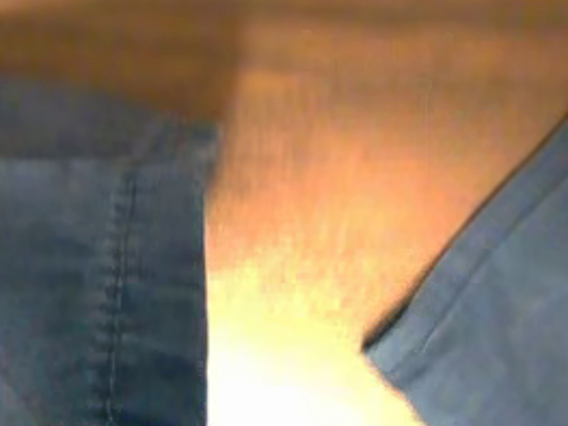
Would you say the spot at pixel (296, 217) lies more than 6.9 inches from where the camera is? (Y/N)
Y
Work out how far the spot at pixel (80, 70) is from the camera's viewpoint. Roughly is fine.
10 inches
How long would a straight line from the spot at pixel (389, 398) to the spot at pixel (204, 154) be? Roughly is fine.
4 inches
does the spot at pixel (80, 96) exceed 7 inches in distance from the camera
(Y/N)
Y
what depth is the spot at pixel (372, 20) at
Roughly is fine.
10 inches
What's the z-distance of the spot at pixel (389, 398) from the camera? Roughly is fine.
9 inches
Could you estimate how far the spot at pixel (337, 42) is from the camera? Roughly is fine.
10 inches
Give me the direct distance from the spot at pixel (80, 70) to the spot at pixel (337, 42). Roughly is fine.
4 inches
